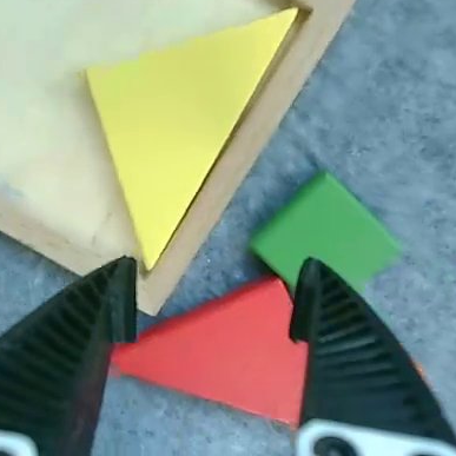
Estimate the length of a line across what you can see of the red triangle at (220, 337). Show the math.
Physical size ≈ 3.8 cm
Endpoints: (203, 397), (235, 291)
Size in pixels = sqrt((235 - 203)^2 + (397 - 291)^2) = 111 px
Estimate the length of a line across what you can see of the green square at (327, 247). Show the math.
Physical size ≈ 3.6 cm
Endpoints: (286, 206), (363, 283)
Size in pixels = sqrt((363 - 286)^2 + (283 - 206)^2) = 109 px
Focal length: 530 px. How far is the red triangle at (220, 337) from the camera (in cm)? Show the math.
Distance = focal length * physical size / size in pixels = 530 * 3.8 / 111 = 18.1 cm
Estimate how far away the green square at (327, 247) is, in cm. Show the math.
Distance = focal length * physical size / size in pixels = 530 * 3.6 / 109 = 17.5 cm
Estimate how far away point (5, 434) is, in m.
0.075
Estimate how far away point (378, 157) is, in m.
0.178
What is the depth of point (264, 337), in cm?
17.8
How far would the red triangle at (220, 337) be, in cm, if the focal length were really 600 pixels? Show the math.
Distance = focal length * physical size / size in pixels = 600 * 3.8 / 111 = 20.5 cm
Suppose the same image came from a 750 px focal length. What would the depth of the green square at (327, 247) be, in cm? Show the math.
Distance = focal length * physical size / size in pixels = 750 * 3.6 / 109 = 24.8 cm
